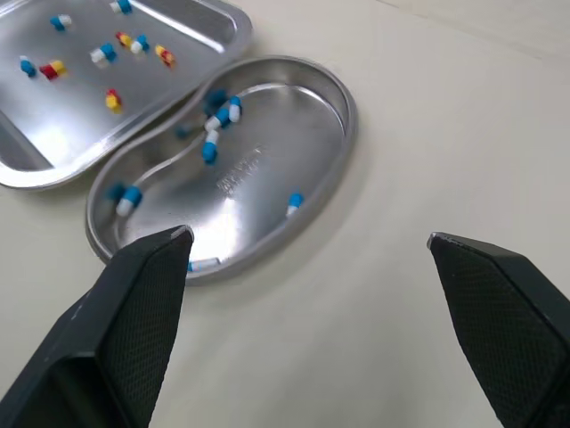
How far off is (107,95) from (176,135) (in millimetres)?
99

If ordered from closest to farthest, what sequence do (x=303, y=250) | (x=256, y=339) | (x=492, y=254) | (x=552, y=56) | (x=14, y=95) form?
(x=492, y=254), (x=256, y=339), (x=303, y=250), (x=552, y=56), (x=14, y=95)

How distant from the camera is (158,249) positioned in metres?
0.077

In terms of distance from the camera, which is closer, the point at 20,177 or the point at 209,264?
the point at 209,264

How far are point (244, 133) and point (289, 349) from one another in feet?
0.469

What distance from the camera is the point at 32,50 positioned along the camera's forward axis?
31.9 cm

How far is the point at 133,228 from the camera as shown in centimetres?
20.6

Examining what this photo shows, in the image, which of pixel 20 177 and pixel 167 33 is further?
pixel 167 33

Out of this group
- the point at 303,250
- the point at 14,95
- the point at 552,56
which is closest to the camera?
the point at 303,250

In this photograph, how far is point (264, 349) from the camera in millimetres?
162

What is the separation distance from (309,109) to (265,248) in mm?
116

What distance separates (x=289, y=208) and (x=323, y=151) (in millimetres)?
48

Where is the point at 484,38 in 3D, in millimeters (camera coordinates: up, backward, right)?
(137, -266, 154)

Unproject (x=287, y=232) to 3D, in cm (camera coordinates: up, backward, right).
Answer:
(-0.8, -17.3, 0.1)

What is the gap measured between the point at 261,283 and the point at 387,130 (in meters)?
0.127

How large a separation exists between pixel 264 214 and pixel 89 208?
0.096 metres

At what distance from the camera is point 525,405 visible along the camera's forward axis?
0.064 meters

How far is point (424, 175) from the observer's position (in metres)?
0.204

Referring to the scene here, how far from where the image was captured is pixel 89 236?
0.180m

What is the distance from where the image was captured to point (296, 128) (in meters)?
0.232

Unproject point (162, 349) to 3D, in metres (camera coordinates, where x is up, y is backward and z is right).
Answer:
(-0.029, -0.076, -0.027)

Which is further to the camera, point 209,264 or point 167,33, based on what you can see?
point 167,33

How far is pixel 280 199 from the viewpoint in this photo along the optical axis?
20.7 cm
